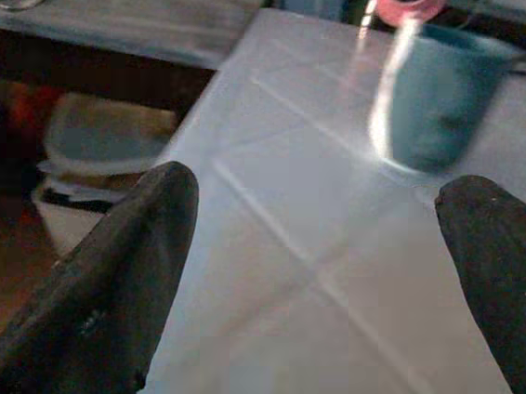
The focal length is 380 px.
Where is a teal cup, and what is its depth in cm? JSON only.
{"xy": [451, 75], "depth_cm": 22.4}
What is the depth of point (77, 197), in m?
0.820
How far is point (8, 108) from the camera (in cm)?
93.1
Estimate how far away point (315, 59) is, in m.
0.456
